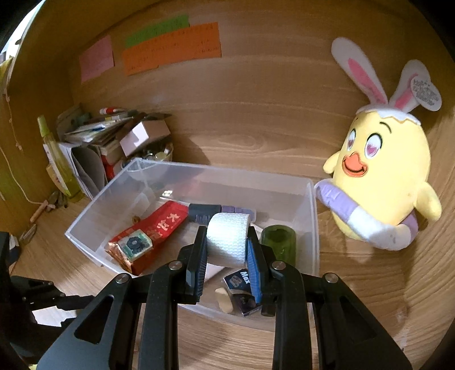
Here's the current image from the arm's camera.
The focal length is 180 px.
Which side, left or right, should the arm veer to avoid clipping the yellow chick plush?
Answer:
left
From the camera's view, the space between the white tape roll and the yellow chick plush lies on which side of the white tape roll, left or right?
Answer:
right
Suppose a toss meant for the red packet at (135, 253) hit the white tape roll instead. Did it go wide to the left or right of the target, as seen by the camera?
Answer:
right
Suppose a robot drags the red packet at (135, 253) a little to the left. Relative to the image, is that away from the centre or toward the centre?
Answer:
away from the centre
